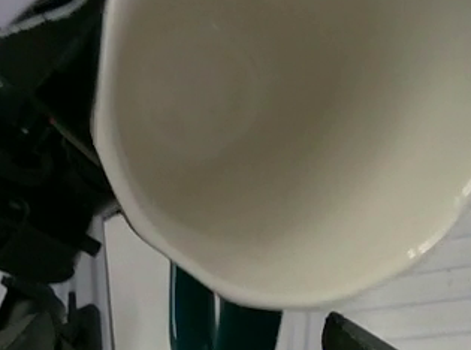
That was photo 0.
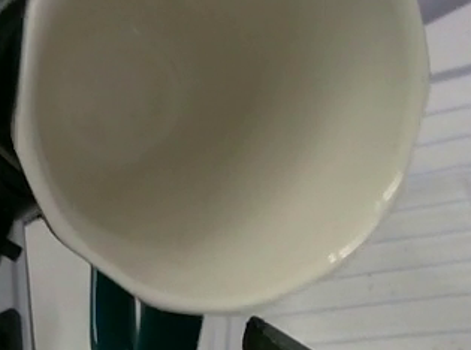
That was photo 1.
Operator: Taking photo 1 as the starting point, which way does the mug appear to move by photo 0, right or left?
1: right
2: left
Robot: 1
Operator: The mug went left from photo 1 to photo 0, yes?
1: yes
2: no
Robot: 2
